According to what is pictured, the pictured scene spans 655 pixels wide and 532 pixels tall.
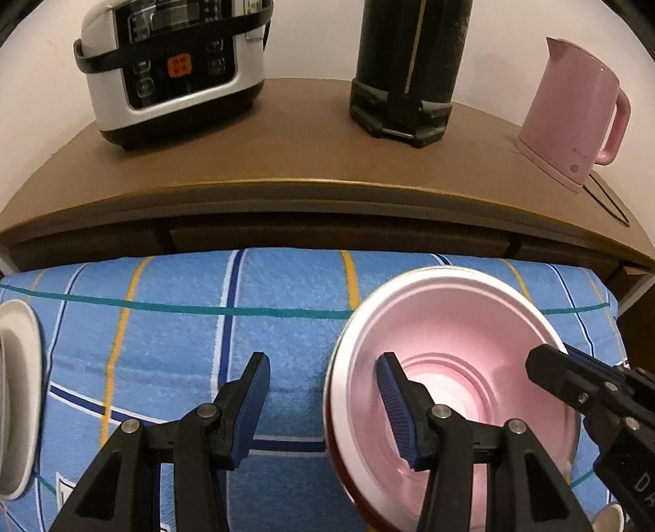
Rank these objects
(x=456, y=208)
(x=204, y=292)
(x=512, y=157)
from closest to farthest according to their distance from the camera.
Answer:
(x=204, y=292) < (x=456, y=208) < (x=512, y=157)

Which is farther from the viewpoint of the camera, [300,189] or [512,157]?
[512,157]

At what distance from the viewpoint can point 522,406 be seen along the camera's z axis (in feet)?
0.319

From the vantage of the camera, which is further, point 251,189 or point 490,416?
point 251,189

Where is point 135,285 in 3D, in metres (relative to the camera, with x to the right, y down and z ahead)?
(-0.141, 0.012, 0.162)

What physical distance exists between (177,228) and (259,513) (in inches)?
8.44

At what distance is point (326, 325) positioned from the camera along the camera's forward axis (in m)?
0.157

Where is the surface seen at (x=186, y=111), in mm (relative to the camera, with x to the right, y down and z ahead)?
(-126, -145, 192)

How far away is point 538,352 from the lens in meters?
0.091

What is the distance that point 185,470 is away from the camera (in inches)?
1.74

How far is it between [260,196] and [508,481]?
0.658 ft

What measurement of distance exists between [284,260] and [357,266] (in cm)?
5.1

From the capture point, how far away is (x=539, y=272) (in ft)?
0.686

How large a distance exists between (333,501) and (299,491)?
0.018 m

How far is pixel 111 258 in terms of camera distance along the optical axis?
0.207m

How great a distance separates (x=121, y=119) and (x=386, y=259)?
273mm

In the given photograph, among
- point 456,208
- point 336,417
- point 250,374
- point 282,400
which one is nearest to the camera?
point 336,417

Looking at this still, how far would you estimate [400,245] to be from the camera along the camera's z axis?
0.735 ft

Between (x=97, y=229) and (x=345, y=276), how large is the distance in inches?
9.23

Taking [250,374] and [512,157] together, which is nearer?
[250,374]

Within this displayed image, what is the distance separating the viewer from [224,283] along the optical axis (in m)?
0.169

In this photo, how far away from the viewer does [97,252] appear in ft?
0.655

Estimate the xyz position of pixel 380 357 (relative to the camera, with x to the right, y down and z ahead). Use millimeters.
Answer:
(23, 39, 111)
